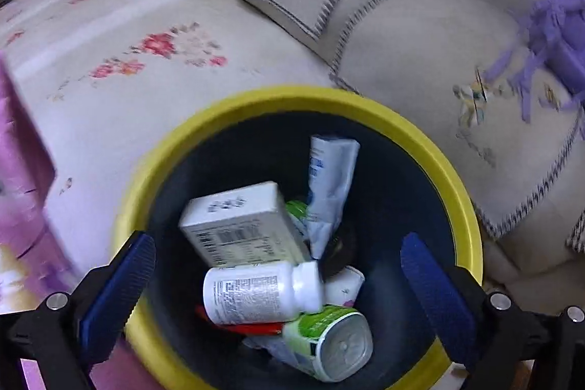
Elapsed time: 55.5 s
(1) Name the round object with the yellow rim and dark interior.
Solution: A bin or bucket.
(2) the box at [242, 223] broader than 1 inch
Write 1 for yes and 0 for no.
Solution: 1
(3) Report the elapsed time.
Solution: The elapsed time is 55.5 seconds.
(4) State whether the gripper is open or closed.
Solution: It is open.
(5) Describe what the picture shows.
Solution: A gripper with blue-padded fingers is held over a yellow-rimmed dark container holding a white bottle, a small box, a tube and other items, with floral fabric around it.
